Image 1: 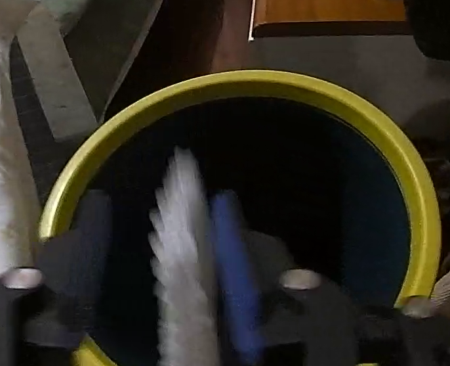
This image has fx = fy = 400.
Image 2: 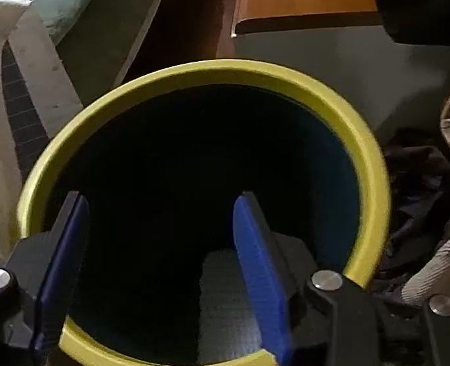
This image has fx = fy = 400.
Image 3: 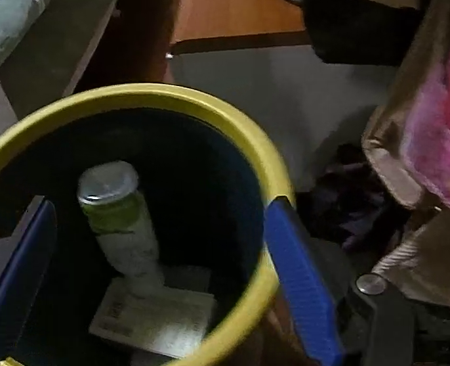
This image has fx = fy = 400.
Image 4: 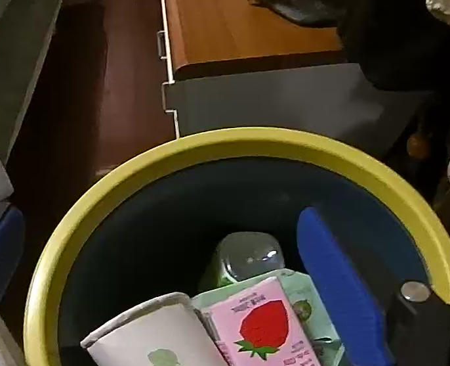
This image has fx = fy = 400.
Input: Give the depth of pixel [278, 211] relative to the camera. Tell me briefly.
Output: 294 millimeters or so.
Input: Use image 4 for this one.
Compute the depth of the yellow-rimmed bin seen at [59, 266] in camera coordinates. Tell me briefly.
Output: Looks like 203 millimeters.
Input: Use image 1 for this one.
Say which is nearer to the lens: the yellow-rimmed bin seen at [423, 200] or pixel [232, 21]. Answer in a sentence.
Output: The yellow-rimmed bin seen at [423, 200] is in front.
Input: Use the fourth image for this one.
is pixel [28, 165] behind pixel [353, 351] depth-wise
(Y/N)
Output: Y.
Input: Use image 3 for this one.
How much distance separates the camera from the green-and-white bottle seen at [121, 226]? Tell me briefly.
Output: 328 millimeters or so.
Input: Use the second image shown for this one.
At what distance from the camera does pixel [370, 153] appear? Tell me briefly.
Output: Around 227 millimeters.
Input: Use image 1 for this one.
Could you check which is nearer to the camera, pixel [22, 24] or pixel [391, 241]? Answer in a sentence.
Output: Pixel [391, 241] is closer to the camera.
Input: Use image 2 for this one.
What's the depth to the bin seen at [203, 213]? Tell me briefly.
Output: Roughly 390 millimeters.
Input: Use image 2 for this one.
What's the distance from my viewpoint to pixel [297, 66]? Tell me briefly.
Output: Somewhere near 590 millimeters.
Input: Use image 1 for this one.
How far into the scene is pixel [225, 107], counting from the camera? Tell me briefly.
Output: Estimated at 295 millimeters.
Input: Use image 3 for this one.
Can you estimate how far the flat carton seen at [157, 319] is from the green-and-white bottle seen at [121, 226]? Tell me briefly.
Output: Around 125 millimeters, point to point.
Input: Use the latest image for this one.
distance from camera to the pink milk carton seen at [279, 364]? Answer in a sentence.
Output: It's 232 millimeters away.
